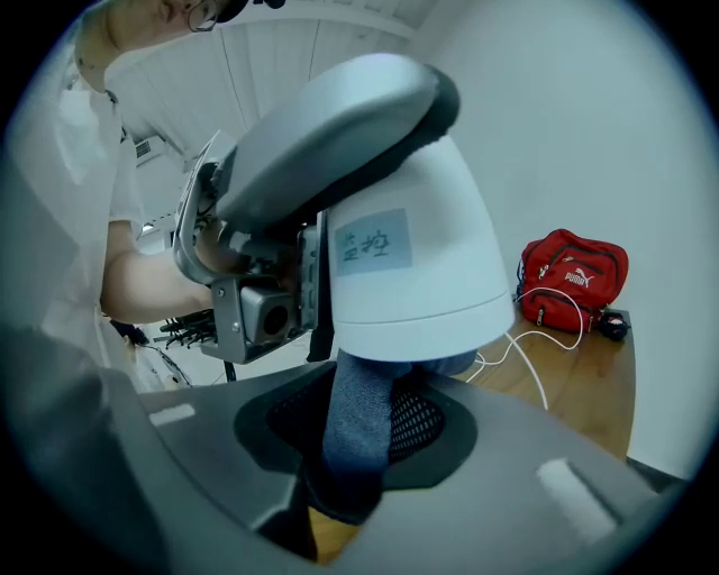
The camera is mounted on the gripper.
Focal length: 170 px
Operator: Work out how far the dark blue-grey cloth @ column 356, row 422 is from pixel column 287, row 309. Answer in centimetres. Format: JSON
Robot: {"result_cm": 8.5}
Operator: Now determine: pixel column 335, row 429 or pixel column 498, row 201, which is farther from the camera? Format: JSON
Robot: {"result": "pixel column 498, row 201"}
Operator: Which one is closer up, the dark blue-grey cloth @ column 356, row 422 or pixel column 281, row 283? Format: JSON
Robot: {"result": "dark blue-grey cloth @ column 356, row 422"}
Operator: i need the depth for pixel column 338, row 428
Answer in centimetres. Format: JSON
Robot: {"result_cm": 6.1}
